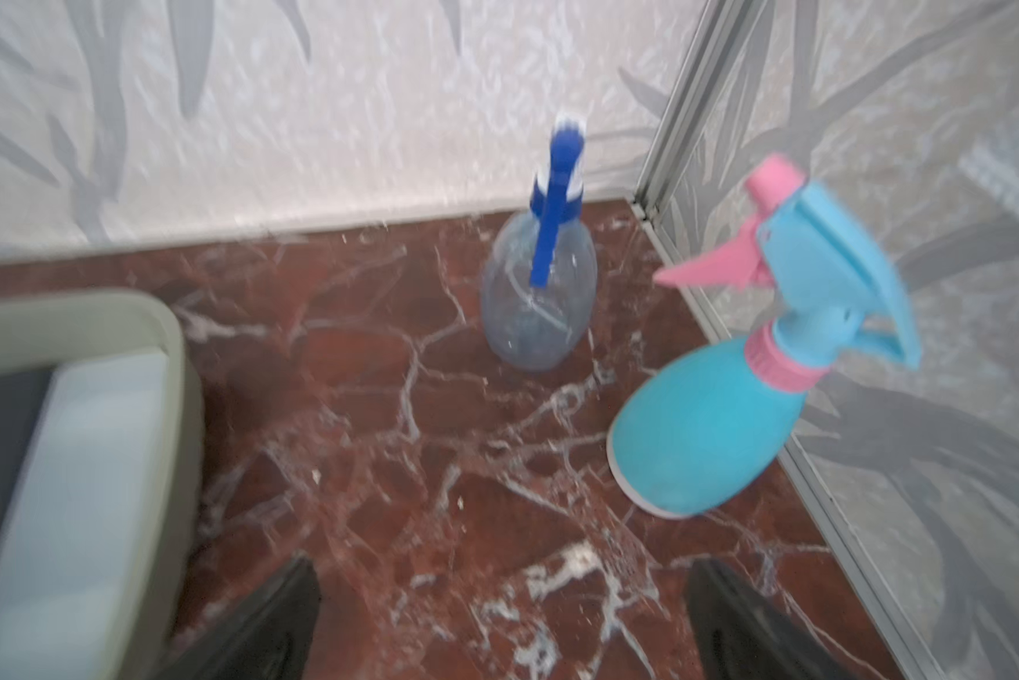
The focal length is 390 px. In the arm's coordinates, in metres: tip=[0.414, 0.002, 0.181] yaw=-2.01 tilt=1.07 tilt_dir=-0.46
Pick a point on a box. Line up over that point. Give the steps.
Box: at (76, 319)
Spot straight below the gripper: (489, 612)
Offset right in the picture ~ -0.287 m
Offset up in the picture ~ 0.152 m
Picture right, in the arm's axes = (cos(yaw), sin(yaw)) = (cos(-2.01), sin(-2.01)) = (-0.425, -0.905)
Picture up, in the arm's axes = (-sin(yaw), cos(yaw)) = (0.905, -0.425)
Move = offset right * picture right + offset up * picture up = -0.287 * (-0.425, -0.905) + 0.152 * (0.905, -0.425) = (0.260, 0.195) m
Target = tip + move = (0.414, 0.002) + (0.260, 0.195) = (0.674, 0.197) m
Distance to move = sqrt(0.260**2 + 0.195**2) = 0.325 m
Lined up before moving (within 0.02 m)? 0.325 >= 0.02, so no
